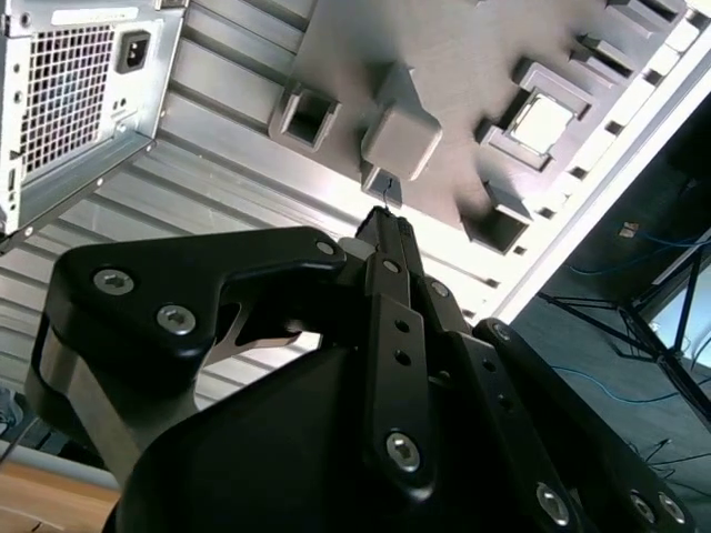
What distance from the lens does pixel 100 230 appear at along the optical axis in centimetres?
39.2

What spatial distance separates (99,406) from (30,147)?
0.684 ft

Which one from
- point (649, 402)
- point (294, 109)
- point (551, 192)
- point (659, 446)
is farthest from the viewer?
point (659, 446)

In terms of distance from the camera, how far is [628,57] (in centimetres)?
27.7

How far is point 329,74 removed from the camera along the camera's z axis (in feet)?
1.02

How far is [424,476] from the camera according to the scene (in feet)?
0.20

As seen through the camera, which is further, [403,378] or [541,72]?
[541,72]

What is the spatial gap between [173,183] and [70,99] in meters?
0.13

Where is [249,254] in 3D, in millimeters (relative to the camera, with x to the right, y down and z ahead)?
(-24, -2, 99)

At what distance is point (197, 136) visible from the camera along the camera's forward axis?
345 mm

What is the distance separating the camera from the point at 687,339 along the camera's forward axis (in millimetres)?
1343

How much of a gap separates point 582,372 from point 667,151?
841 millimetres

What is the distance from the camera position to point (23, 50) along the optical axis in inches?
6.40

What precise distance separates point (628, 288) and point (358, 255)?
5.196ft

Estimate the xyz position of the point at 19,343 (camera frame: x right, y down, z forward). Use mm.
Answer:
(-361, 86, 468)

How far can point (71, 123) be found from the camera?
0.24 metres

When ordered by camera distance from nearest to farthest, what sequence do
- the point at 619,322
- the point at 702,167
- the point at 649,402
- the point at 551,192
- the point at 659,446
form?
1. the point at 551,192
2. the point at 702,167
3. the point at 619,322
4. the point at 649,402
5. the point at 659,446

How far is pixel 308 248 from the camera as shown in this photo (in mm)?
111

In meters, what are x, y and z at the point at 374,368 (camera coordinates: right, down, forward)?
(0.004, 0.018, 0.078)

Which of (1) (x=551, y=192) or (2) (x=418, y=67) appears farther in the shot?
(1) (x=551, y=192)

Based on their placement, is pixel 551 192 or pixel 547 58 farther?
pixel 551 192

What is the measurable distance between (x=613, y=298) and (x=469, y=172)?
4.485 ft

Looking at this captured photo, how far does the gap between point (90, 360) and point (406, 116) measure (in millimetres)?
156
